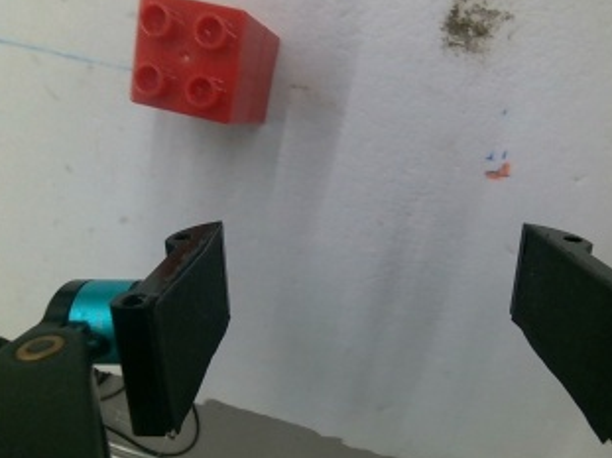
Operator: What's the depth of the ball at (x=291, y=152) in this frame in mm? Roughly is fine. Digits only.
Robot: Not in this picture
Operator: How much distance separates the camera from the brown stain at (x=469, y=20) in mm? Roughly is fine. Digits only.
Robot: 142
